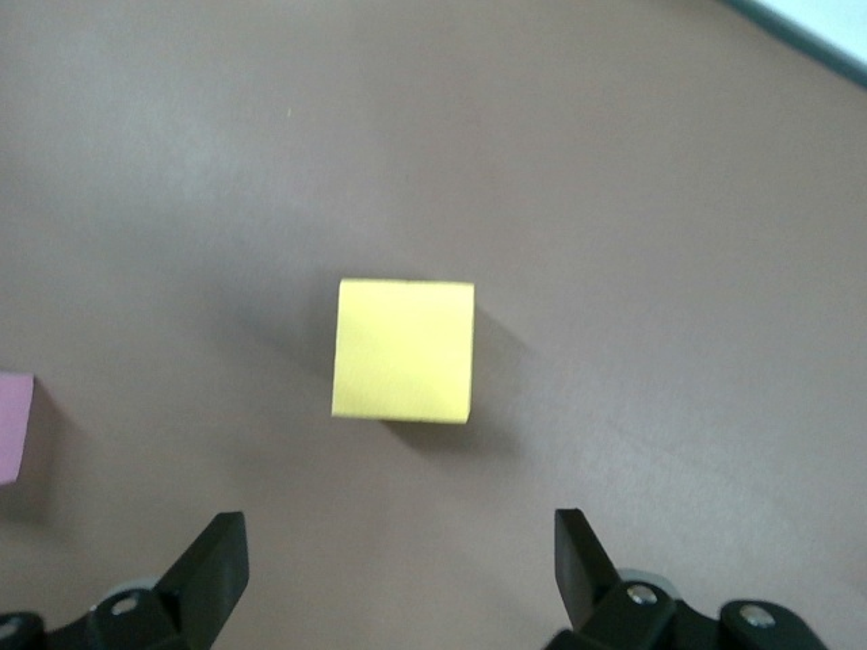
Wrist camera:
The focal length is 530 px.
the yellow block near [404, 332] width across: 60 mm
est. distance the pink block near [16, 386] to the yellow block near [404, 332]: 235 mm
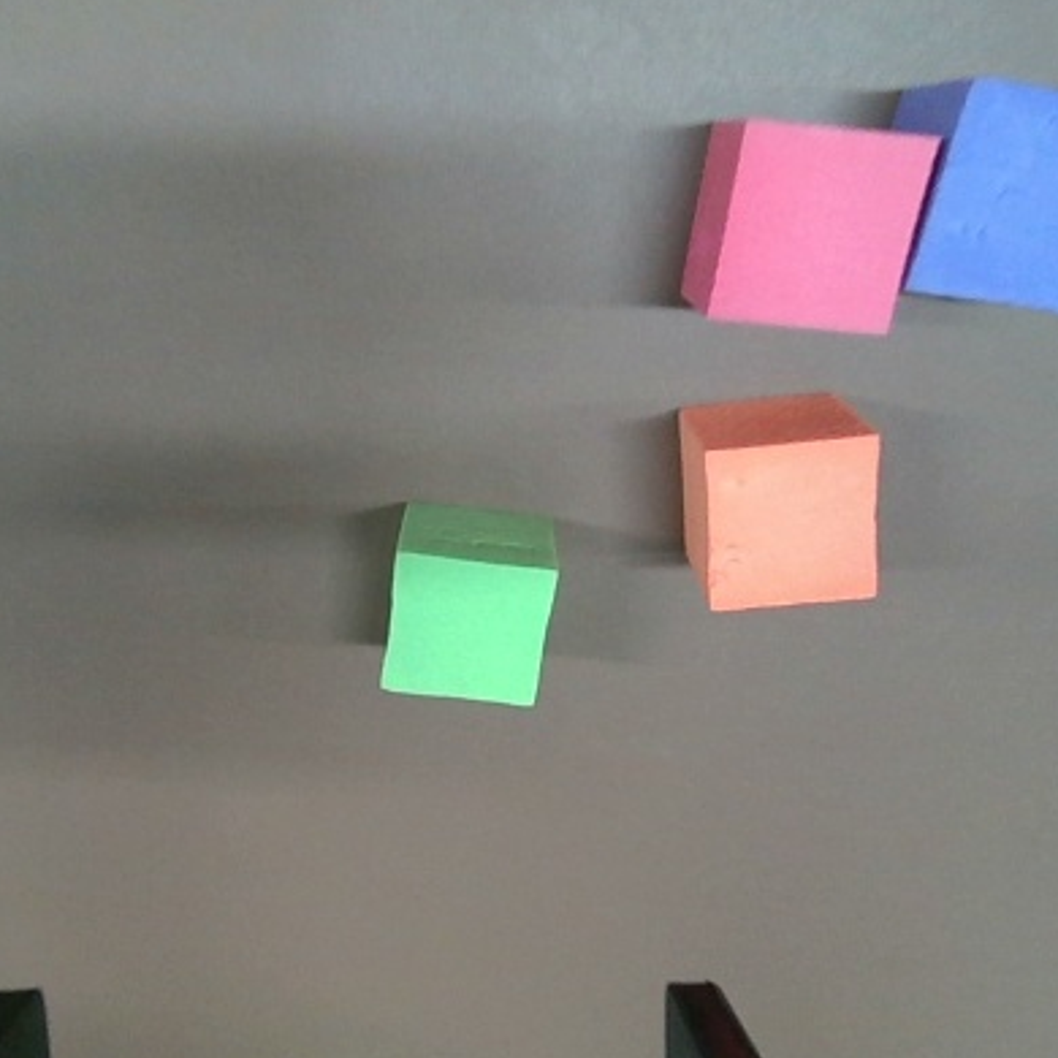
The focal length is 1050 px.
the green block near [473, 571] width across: 58 mm
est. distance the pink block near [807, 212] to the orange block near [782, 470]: 84 mm
